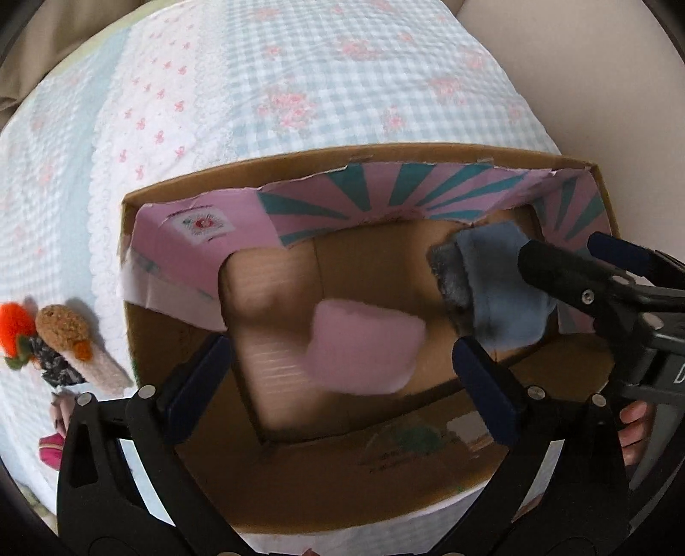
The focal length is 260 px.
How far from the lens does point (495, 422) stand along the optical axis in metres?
0.067

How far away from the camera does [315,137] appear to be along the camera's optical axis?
8.31 inches

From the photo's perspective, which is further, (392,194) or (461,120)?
(461,120)

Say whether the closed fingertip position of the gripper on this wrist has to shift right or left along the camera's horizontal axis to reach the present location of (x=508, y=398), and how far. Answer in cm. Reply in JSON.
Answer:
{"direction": "right", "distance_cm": 5.4}

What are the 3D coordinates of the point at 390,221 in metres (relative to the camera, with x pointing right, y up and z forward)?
(0.037, 0.032, 0.198)

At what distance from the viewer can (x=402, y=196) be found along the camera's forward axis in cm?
15.5

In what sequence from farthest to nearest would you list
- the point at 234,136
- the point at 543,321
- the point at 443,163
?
the point at 234,136
the point at 543,321
the point at 443,163

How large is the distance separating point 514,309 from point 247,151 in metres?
0.243

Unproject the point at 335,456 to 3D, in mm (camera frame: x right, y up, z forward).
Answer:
(-4, -136, 149)

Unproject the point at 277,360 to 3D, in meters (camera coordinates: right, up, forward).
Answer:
(-0.049, -0.075, 0.187)

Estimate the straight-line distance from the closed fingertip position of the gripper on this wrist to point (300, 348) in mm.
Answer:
73

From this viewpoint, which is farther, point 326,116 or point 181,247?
point 326,116

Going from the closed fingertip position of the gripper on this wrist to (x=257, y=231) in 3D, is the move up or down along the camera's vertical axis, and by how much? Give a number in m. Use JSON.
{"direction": "up", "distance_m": 0.054}

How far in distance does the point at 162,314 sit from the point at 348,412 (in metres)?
0.156

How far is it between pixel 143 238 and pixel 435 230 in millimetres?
202

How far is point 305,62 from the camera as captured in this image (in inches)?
8.72

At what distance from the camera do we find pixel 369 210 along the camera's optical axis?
16.6 centimetres

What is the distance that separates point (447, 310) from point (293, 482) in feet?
0.567

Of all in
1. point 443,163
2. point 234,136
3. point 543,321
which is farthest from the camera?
point 234,136

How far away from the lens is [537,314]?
147 mm

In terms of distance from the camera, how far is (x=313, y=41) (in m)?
0.227

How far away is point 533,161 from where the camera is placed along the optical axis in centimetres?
12.3

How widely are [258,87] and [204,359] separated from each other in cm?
24.9

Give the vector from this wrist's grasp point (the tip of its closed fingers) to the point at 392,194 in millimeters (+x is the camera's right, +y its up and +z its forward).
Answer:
(30, 74, 19)

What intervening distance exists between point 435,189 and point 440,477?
16.9cm

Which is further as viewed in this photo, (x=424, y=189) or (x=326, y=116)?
(x=326, y=116)

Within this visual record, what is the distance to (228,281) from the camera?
0.613 ft
